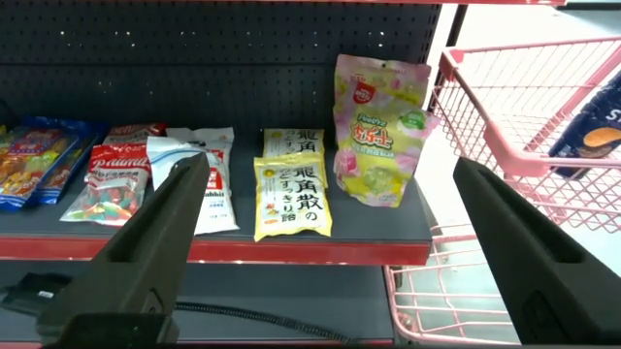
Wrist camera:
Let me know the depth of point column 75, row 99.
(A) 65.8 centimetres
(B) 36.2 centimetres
(A)
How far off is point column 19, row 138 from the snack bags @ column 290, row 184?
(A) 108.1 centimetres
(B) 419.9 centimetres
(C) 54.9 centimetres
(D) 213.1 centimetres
(C)
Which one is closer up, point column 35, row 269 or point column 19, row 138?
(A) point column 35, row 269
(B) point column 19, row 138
(B)
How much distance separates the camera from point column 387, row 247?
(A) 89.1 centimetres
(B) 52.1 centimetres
(B)
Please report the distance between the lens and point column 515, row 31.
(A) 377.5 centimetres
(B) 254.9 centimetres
(B)
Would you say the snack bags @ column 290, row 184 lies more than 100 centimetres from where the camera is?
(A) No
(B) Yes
(A)
